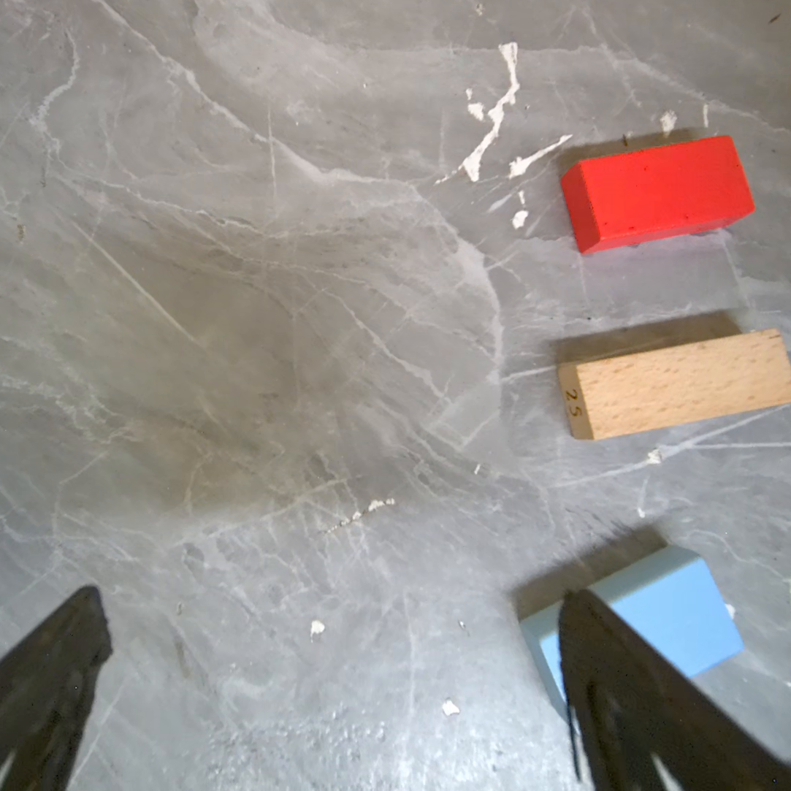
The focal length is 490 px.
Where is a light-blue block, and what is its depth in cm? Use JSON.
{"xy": [665, 597], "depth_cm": 15.3}
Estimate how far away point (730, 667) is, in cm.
16.3
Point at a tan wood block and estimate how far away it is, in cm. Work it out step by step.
Location: (631, 394)
Edges: (565, 404), (790, 366)
Size in the image = √((790 - 565)² + (404 - 366)²) = 228 px
Physical size ≈ 7.6 cm
Distance from the camera = focal length · physical size / size in the image = 490 · 7.6 / 228 = 16.3 cm
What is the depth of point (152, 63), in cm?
19.5
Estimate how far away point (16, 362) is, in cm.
17.4
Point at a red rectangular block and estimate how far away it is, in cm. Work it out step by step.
Location: (660, 193)
Edges: (568, 209), (745, 176)
Size in the image = √((745 - 568)² + (209 - 176)²) = 180 px
Physical size ≈ 6.3 cm
Distance from the camera = focal length · physical size / size in the image = 490 · 6.3 / 180 = 17.1 cm
